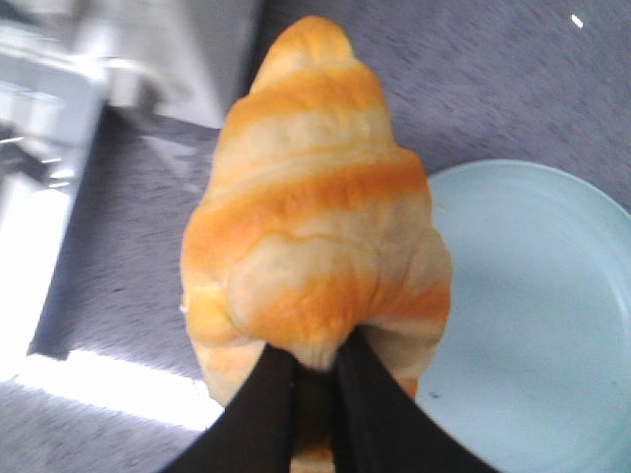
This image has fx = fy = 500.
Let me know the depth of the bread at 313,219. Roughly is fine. 0.10 m
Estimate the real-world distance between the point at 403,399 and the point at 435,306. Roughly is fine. 0.04 m
